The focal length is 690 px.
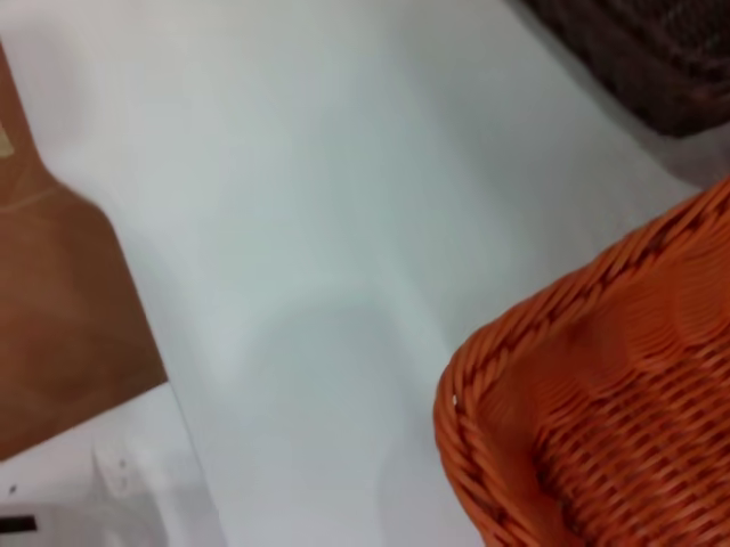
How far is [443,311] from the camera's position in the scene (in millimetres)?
321

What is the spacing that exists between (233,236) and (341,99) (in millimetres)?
93

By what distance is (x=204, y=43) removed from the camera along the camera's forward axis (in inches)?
15.01

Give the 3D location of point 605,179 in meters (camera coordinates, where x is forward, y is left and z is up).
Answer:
(0.343, -0.115, 0.047)

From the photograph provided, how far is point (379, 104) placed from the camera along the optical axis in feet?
1.196

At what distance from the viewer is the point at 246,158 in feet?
1.172

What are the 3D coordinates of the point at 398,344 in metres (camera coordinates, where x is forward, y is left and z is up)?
(0.319, -0.012, -0.032)

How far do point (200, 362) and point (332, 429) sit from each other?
70 mm

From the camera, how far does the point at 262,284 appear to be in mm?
334

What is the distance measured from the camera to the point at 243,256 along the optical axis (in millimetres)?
339

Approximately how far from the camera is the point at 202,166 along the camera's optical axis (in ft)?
1.172

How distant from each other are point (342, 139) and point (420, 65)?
0.196ft

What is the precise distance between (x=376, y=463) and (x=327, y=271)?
9.3 cm

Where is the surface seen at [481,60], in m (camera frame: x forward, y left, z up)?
(0.369, -0.058, 0.114)

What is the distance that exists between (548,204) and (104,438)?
25.2cm

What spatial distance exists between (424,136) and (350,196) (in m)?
0.051

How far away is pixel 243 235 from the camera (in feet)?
1.126

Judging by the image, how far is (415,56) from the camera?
14.66 inches
